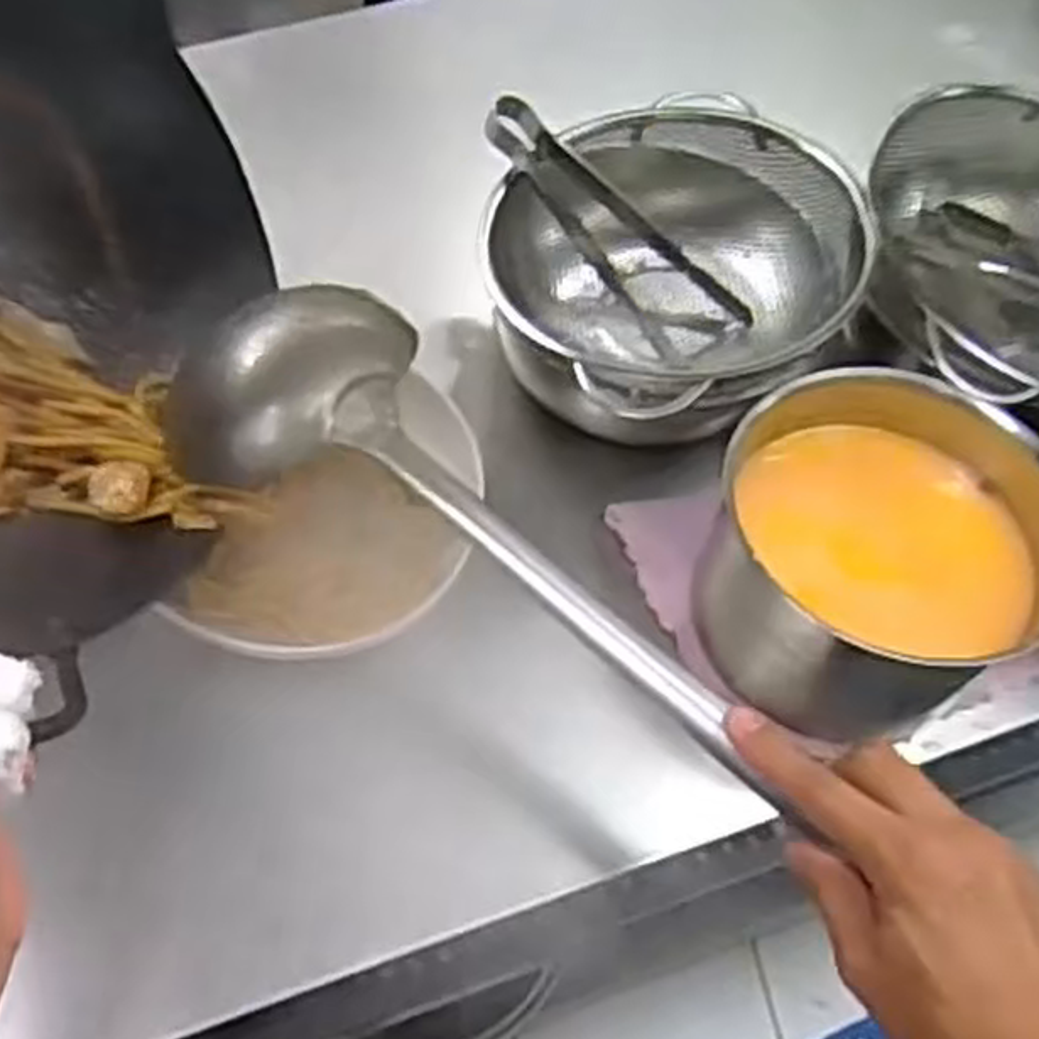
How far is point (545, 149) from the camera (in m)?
0.73
